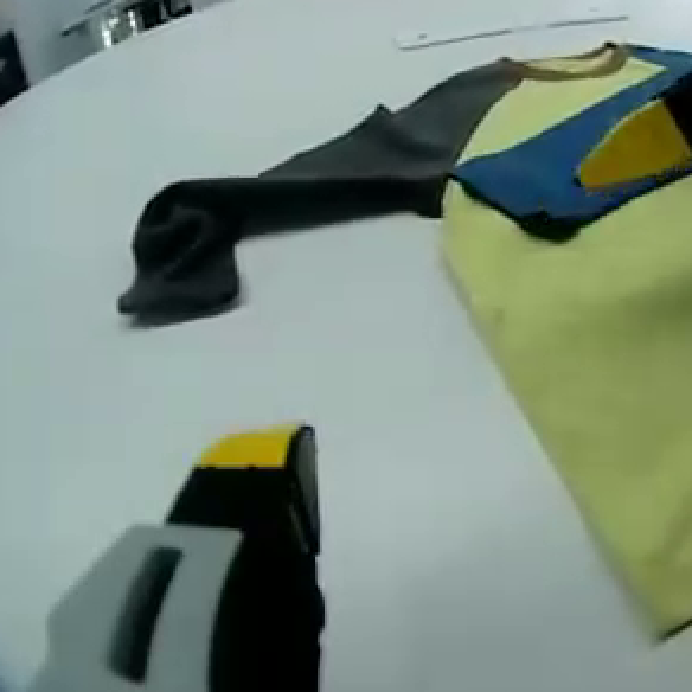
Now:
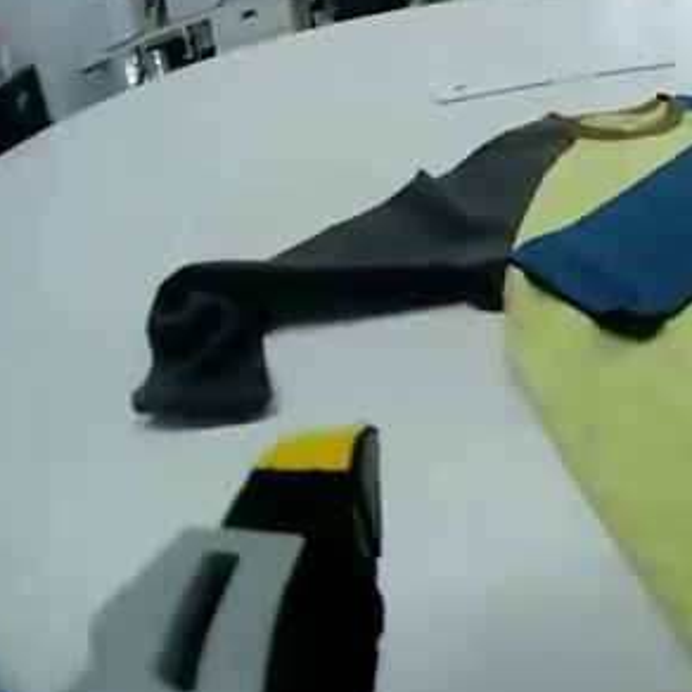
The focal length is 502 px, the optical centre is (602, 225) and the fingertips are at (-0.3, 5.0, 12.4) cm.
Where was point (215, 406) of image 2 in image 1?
[193, 302]
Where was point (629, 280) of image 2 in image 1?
[554, 192]
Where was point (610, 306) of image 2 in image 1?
[532, 211]
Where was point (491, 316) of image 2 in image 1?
[431, 221]
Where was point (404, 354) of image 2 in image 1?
[354, 254]
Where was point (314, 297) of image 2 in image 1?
[281, 209]
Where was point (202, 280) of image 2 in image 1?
[184, 197]
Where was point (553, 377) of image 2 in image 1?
[478, 271]
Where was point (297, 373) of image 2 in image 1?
[262, 273]
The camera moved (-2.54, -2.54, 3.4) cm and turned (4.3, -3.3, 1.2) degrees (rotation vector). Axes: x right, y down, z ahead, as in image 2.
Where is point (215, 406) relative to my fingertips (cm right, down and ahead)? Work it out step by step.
Match in image 1: (193, 302)
Lens distortion: too large to triangulate
Depth by eye ≈ 18.2 cm
Right of the camera ≈ -19.3 cm
Down from the camera ≈ 9.0 cm
Offset = (right, down, depth) − fingertips = (-19.3, 9.0, 18.2) − (-0.3, 5.0, 12.4) = (-19.0, 4.0, 5.8) cm
Would closing now pinch that exact spot? no
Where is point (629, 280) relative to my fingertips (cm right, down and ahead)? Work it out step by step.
Match in image 1: (554, 192)
Lens distortion: small
Without the rotation = (554, 192) rotated by (-4.3, 3.3, -1.2) degrees = (583, 230)
Shift in y = 230 − 280 = -50 px
Pixels from centre = 230 − 225 = 5 px
Depth = (focal length × move down − pixels from centre × move ahead) ÷ shift = (502 × (-2.54) − 5 × 3.4) ÷ (-50) = (-1275.08 − 17) ÷ (-50) = -1292.08 ÷ (-50) = 25.8 cm
Right of the camera = (x − centre x) × depth ÷ focal length = (629 − 602) × 25.8 ÷ 502 = 1.4 cm
Down from the camera = (y − centre y) × depth ÷ focal length = (280 − 225) × 25.8 ÷ 502 = 2.8 cm
Offset = (right, down, depth) − fingertips = (1.4, 2.8, 25.8) − (-0.3, 5.0, 12.4) = (1.7, -2.2, 13.4) cm
Would closing now pinch that exact spot? no
